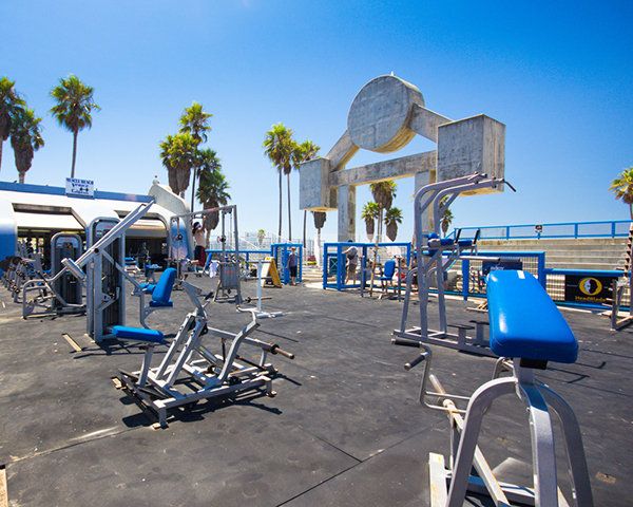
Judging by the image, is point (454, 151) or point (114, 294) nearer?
point (114, 294)

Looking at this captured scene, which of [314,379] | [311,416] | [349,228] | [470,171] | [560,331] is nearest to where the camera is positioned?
[560,331]

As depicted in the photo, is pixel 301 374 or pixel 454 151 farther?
pixel 454 151

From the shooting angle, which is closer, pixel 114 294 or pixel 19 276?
pixel 114 294

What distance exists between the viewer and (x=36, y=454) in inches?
103

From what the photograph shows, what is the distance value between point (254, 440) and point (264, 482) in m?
0.51

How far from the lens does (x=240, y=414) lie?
10.7ft

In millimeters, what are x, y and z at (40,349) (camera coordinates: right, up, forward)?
(-3913, -1354, 5352)

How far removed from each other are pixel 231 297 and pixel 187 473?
863 cm

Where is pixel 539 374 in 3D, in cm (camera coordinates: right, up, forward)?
(259, -140, 438)

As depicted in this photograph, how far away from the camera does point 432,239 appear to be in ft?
18.9

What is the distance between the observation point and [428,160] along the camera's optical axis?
15523 millimetres

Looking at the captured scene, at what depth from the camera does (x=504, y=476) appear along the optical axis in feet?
7.85

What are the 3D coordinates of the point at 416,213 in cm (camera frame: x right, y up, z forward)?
(153, 61, 580)

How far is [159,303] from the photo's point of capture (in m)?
4.72

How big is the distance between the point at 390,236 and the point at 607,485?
47.8 m

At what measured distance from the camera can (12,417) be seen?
10.5ft

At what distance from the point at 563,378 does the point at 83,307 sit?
876 cm

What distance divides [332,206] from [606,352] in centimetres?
1578

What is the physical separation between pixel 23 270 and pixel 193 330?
9216mm

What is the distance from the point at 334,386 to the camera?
3969 mm

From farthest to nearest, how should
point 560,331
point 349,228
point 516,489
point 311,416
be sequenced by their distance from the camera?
1. point 349,228
2. point 311,416
3. point 516,489
4. point 560,331

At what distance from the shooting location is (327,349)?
546 centimetres
